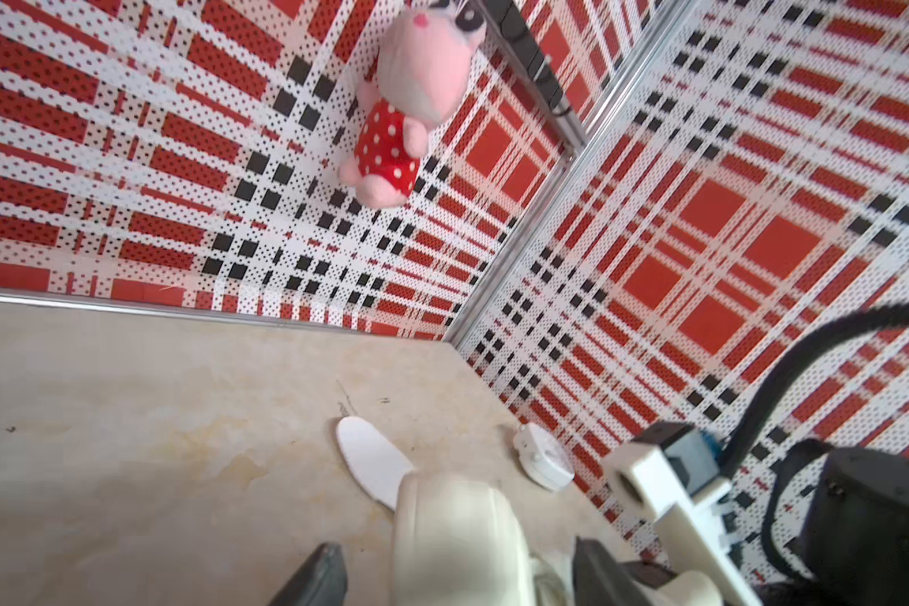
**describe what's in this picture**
A wrist or gripper camera looks over a beige, stained surface with a flat white piece and a small round white object on it, with red, white and black plaid panels behind, a pink plush toy hanging in front of them and a black cable on the right.

**How far left/right must the TCP travel to sit in line with the spot @ [370, 458] (inches)?**
Left by 3.6 inches

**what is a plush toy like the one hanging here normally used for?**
It's normally used for play, cuddling or decoration.

**Is the gripper going to be short of the spot @ [370, 458] even after moving 5.4 inches in the direction it points?**
Yes

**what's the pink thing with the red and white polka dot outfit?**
It's a small stuffed animal toy.

